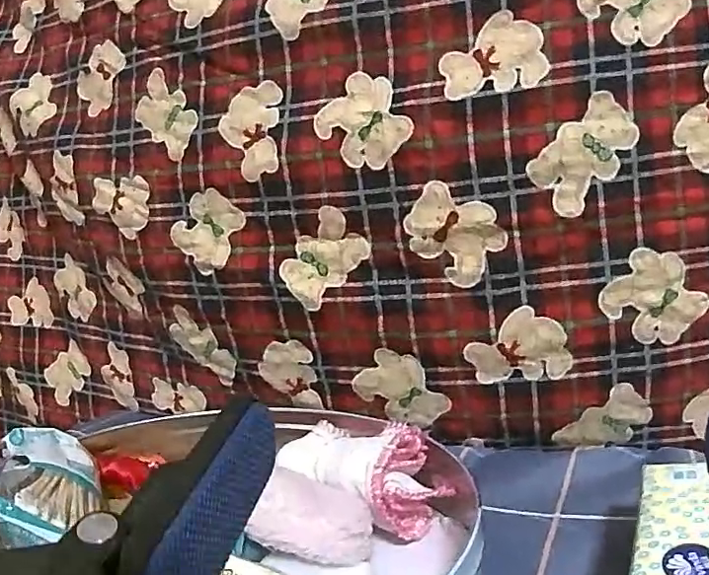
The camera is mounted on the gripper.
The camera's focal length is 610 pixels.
### Depth of the pink fluffy cloth located at <324, 510> from the viewer?
Looks like 275 millimetres.

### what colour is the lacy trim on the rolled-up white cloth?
The trim is pink.

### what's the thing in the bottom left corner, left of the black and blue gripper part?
It's a clear and teal plastic pack holding a bundle of thin sticks.

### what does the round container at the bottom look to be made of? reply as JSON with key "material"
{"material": "metal"}

### Tell me how far it is between pixel <127, 209> and the spot located at <689, 574>.
About 507 millimetres apart.

### Which has more distance from the camera: the red plaid bear-print blanket located at <561, 32> or the spot located at <689, 574>?
I'd go with the red plaid bear-print blanket.

